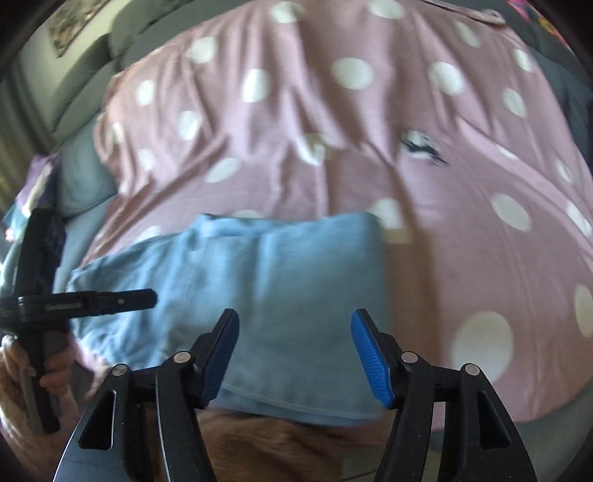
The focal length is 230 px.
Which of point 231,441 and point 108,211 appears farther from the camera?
point 108,211

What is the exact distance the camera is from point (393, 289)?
0.19 metres

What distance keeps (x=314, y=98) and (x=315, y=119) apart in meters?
0.04

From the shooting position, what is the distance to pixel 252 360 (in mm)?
162

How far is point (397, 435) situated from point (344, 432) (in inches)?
5.83

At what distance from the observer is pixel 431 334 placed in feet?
0.56

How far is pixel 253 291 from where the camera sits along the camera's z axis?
199mm

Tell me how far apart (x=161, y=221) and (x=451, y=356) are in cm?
44.5

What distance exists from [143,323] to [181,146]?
16.23 inches

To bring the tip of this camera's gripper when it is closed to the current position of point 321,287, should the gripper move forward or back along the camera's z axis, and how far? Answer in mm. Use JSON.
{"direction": "forward", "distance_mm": 57}

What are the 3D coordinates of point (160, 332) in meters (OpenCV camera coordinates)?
(-0.143, 0.083, 0.202)

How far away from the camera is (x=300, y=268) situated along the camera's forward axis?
0.20 metres

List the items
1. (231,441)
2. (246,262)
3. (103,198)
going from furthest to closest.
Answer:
(103,198) > (246,262) > (231,441)

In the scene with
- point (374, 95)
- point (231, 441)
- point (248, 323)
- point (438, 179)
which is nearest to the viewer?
point (231, 441)

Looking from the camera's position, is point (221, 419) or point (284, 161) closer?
point (221, 419)

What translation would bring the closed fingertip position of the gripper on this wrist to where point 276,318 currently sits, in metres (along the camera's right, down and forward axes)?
(-0.017, 0.015, 0.051)

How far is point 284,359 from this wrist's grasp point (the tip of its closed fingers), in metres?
0.05

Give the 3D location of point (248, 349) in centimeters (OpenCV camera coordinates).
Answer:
(-3.7, 7.6, 16.8)

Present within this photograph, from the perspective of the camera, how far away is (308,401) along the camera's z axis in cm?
13.9

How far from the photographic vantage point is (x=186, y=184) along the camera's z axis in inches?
15.71

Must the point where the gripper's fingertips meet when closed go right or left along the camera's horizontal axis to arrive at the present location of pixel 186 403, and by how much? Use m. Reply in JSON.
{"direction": "left", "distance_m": 0.033}

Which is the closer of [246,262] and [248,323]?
[248,323]

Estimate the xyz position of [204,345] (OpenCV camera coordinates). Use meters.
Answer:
(-0.036, 0.036, 0.081)

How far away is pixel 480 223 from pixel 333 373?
23.2 cm

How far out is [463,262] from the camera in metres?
0.19

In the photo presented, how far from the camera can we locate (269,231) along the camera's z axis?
22.5 cm

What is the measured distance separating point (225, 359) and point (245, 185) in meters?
0.29
